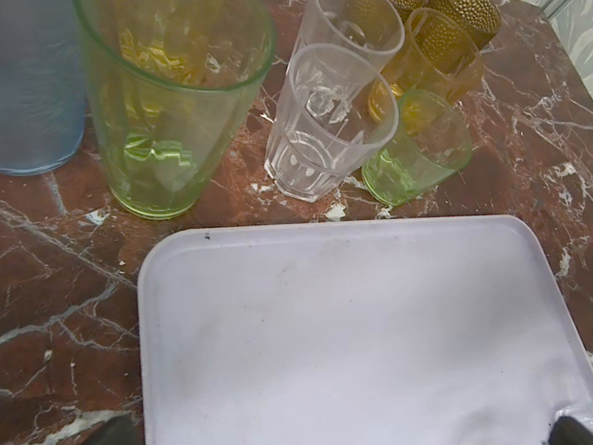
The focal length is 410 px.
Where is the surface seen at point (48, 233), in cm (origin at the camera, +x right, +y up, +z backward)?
(-14.5, -0.5, -26.4)

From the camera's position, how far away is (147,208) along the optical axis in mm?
272

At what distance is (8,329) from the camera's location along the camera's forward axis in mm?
238

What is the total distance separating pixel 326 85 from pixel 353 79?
2.2cm

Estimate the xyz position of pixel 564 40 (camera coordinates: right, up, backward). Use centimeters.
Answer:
(52.3, 33.3, -72.7)

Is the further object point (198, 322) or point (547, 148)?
point (547, 148)

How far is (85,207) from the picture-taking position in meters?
0.277

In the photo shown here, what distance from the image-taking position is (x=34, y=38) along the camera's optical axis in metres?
0.184

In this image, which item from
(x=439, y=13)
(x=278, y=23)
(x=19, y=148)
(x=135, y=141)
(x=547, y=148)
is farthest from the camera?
(x=547, y=148)

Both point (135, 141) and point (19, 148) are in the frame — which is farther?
point (19, 148)

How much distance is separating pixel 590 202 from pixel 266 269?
46.6cm

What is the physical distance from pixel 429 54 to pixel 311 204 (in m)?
0.195

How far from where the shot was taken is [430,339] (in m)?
0.324

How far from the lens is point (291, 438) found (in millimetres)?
260

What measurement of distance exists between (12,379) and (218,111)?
16.9cm

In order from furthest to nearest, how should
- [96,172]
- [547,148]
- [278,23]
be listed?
[547,148], [278,23], [96,172]

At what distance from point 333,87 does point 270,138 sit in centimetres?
6.3

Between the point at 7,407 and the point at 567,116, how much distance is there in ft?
2.304

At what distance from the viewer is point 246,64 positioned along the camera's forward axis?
8.43 inches

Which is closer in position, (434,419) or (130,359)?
(130,359)

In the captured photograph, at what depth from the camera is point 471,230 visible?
392 mm

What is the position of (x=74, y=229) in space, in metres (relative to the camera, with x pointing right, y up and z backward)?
(-0.133, -0.003, -0.270)

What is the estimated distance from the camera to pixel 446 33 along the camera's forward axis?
1.240 ft
